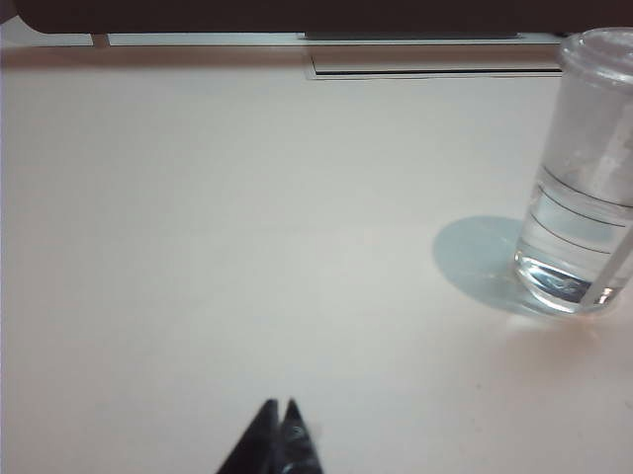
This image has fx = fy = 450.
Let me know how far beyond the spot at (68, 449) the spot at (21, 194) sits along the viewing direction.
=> 0.162 meters
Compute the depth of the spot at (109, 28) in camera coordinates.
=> 0.658 meters
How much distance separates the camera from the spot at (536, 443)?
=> 0.217 meters
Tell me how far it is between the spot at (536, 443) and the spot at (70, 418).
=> 0.226 meters
